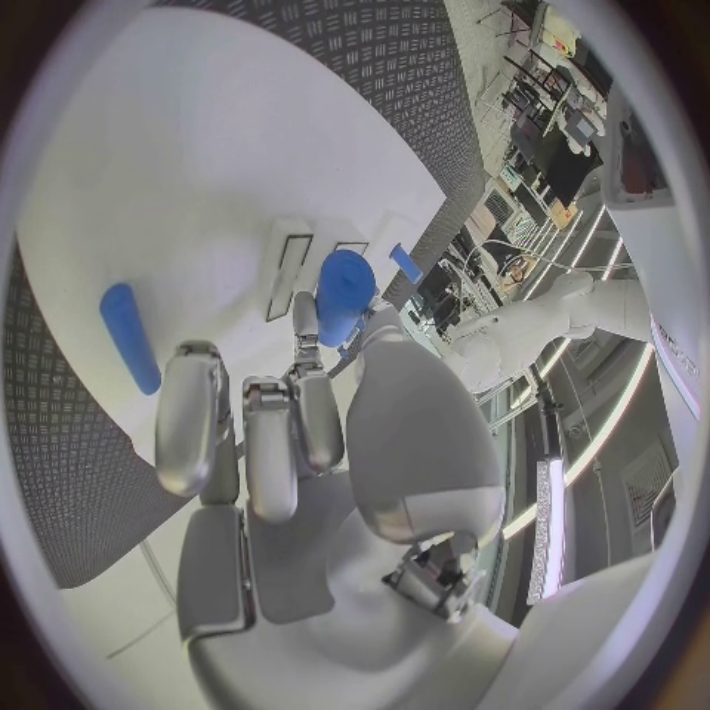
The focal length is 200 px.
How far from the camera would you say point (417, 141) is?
0.123 metres

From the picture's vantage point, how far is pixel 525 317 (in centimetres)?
28.4

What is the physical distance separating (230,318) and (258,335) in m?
0.040

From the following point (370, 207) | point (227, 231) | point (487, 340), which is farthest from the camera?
point (487, 340)

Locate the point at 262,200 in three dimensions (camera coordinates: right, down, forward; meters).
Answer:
(-0.041, -0.059, 0.078)

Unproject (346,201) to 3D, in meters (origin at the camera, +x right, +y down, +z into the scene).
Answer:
(-0.001, -0.085, 0.122)

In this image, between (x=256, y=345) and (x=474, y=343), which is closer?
(x=256, y=345)

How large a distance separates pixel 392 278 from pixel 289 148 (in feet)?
0.984

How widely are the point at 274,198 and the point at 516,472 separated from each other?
273.2cm

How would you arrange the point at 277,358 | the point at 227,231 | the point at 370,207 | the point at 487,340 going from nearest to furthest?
1. the point at 227,231
2. the point at 370,207
3. the point at 277,358
4. the point at 487,340

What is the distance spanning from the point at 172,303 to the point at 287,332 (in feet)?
0.388

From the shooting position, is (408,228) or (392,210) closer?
(392,210)

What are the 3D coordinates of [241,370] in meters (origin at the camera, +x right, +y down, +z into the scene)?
(-0.098, 0.012, 0.166)

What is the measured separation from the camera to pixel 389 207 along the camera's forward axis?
0.545ft

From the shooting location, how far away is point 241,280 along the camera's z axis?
10.2 centimetres

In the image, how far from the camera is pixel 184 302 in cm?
7.8

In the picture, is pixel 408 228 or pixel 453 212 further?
pixel 453 212

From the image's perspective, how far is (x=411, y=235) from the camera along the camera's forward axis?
255 millimetres

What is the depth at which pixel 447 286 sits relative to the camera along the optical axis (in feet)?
5.598

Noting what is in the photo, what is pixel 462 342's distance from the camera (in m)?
0.314

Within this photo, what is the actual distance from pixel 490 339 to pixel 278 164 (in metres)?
0.365

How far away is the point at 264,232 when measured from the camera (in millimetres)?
92

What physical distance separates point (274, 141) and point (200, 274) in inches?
2.36
